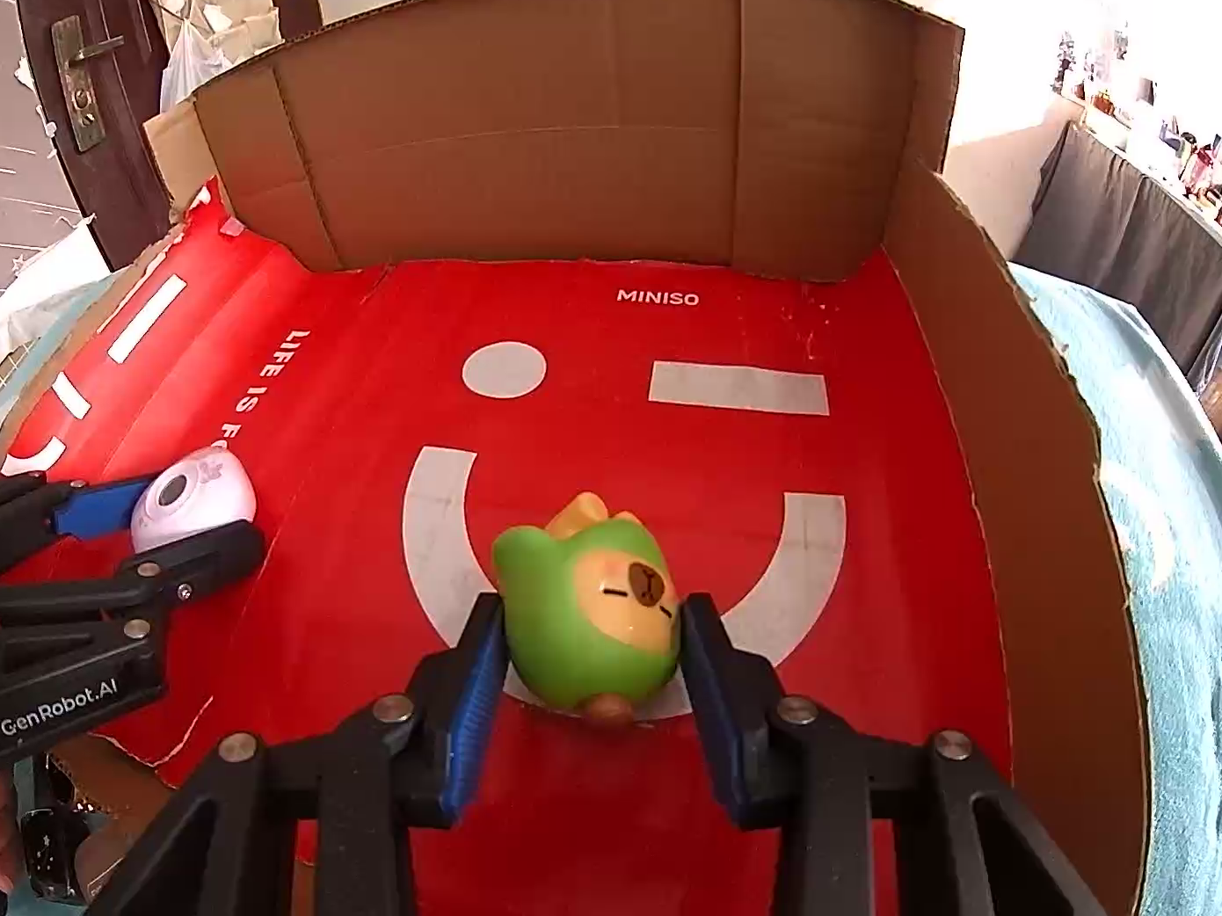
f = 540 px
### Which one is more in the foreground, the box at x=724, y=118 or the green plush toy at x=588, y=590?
The green plush toy.

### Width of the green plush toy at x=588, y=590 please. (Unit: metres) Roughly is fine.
0.04 m or so.

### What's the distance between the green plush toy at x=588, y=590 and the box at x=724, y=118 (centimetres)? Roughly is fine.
18 cm or so.

